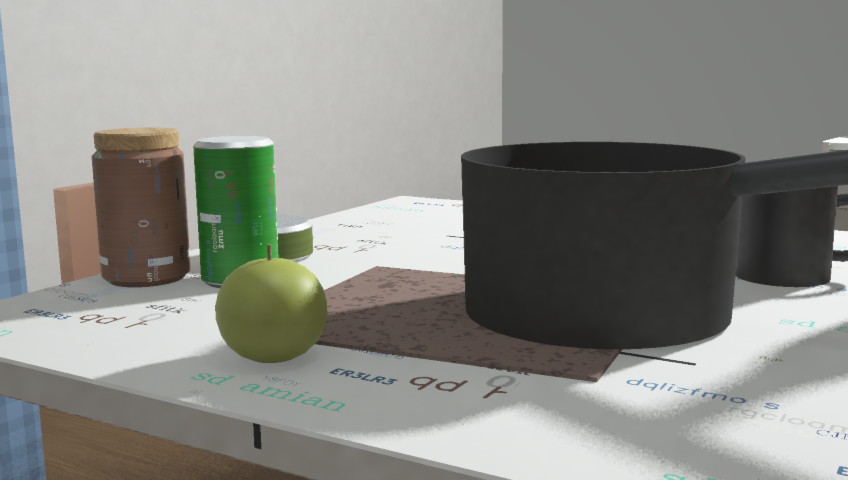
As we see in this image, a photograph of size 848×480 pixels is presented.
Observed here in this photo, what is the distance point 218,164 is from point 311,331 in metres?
0.235

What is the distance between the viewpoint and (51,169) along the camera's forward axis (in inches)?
145.42

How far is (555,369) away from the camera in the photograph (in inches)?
22.52

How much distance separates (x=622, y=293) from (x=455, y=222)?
486mm

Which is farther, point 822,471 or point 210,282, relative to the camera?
point 210,282

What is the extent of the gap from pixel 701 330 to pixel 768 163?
11.7 centimetres

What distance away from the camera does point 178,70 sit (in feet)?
13.422

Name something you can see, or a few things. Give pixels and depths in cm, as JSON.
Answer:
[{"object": "pot", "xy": [613, 237], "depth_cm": 59.2}]

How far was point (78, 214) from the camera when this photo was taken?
3.084 meters

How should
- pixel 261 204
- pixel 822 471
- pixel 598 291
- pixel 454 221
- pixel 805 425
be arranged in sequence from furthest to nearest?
pixel 454 221
pixel 261 204
pixel 598 291
pixel 805 425
pixel 822 471

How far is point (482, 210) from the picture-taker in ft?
2.104

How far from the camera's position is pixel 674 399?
20.83 inches

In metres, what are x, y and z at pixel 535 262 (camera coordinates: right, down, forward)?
(0.072, 0.015, 0.613)

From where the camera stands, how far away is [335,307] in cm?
71.5

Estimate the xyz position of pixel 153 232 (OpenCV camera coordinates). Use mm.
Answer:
(-225, -6, 784)

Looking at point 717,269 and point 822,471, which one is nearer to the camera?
point 822,471

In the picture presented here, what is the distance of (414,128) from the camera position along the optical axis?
5.353m

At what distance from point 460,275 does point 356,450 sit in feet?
1.153
